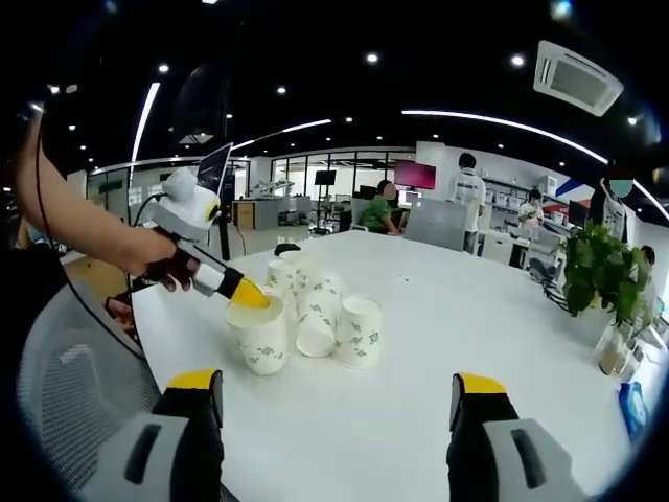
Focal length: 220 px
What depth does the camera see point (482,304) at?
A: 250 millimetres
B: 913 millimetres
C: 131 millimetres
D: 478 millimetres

D

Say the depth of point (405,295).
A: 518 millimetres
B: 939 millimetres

A

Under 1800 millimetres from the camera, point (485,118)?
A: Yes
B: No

B

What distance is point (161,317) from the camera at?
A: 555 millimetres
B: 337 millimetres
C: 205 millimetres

B

